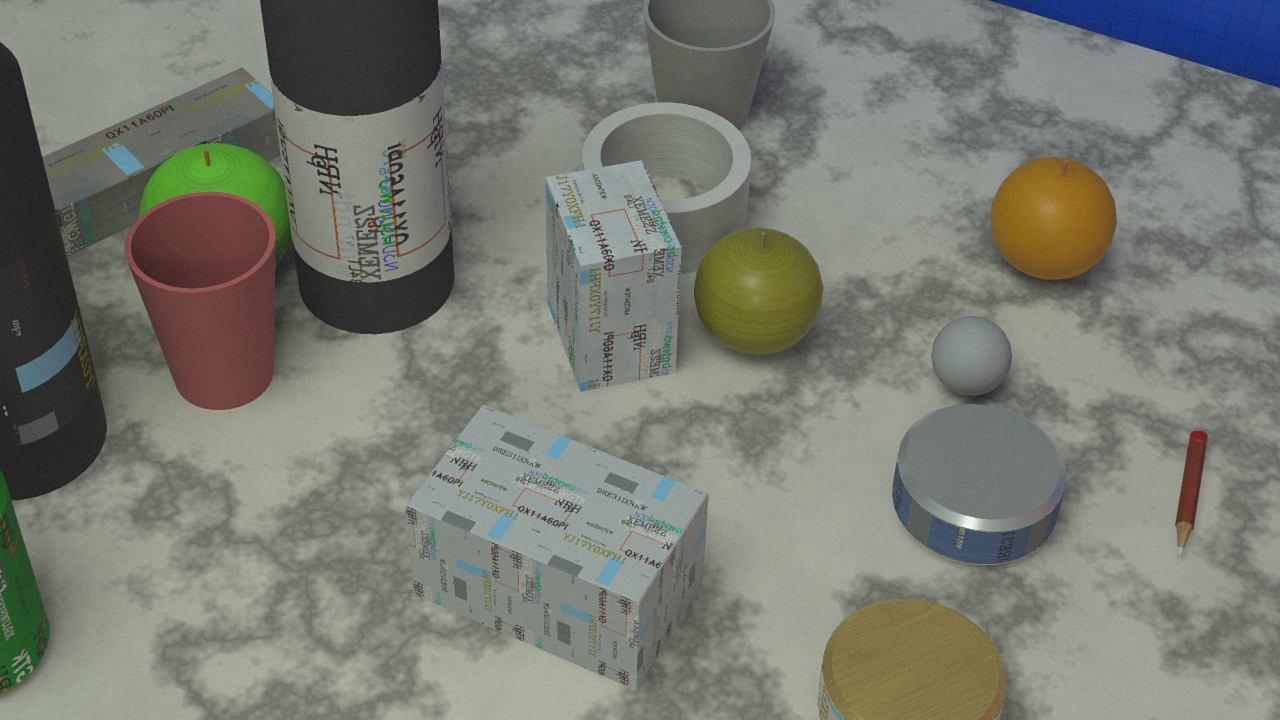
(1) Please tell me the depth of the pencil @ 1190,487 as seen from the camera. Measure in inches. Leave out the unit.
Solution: 42.0
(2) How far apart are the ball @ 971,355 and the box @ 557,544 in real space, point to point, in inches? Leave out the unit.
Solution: 10.5
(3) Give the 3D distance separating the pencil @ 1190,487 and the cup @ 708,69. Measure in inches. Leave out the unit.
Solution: 14.5
